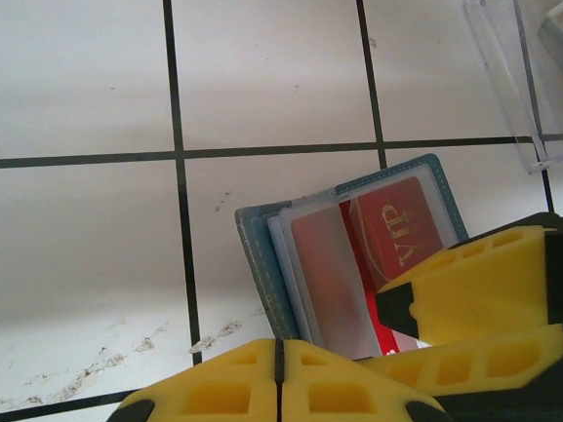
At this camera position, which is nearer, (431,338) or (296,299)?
(296,299)

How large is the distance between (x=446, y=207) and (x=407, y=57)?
0.084m

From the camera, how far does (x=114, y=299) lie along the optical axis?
15.9 cm

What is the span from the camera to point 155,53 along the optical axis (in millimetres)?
178

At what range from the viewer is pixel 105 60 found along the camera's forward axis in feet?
0.564

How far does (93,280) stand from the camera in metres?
0.158

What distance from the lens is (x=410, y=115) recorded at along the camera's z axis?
0.205 metres

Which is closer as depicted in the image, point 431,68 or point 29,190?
point 29,190

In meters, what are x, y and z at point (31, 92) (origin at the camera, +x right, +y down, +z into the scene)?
(-0.107, -0.051, 0.163)

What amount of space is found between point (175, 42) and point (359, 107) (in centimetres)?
9.5

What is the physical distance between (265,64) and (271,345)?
0.146 m

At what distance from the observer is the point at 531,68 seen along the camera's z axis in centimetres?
22.6

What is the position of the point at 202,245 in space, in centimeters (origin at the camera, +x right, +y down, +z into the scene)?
(-3.5, 1.5, 17.0)

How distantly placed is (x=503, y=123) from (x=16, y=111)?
0.244m

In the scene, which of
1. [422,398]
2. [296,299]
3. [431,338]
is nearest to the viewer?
[422,398]

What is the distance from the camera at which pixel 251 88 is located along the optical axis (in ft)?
0.611

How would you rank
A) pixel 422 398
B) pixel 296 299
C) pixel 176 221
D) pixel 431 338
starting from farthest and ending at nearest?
pixel 176 221 → pixel 431 338 → pixel 296 299 → pixel 422 398

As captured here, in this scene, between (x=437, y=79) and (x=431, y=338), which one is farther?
(x=437, y=79)

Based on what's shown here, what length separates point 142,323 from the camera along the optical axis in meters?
0.160

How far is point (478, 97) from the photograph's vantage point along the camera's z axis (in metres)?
0.217

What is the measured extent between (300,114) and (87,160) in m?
0.100

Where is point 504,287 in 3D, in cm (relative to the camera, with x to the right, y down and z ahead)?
(7.4, 2.6, 12.8)

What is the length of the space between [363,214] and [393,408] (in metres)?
0.125
